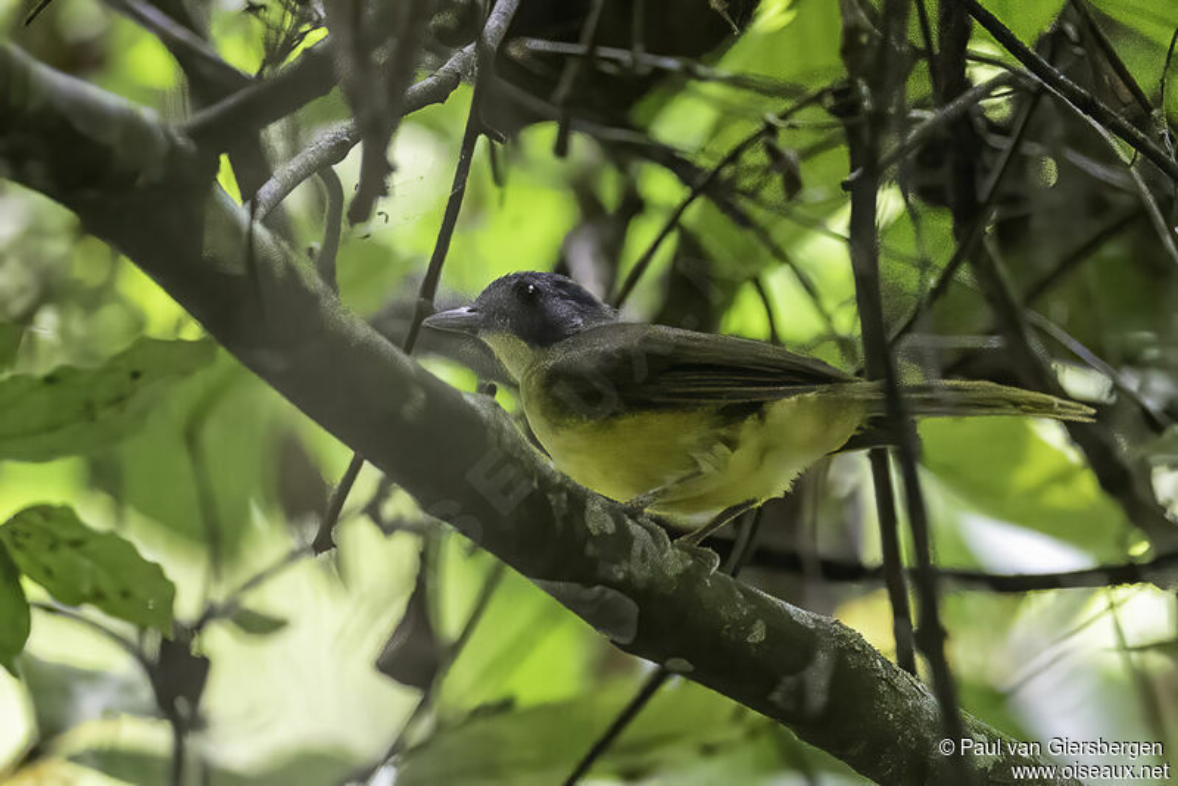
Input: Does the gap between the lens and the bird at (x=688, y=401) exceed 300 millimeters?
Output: Yep
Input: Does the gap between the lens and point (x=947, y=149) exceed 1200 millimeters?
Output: Nope
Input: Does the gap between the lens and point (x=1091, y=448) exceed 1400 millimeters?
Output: Nope
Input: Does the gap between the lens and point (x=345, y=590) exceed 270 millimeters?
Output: Yep
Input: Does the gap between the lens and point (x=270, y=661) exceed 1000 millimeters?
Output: Nope
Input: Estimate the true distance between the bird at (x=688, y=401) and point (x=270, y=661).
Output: 0.162 meters
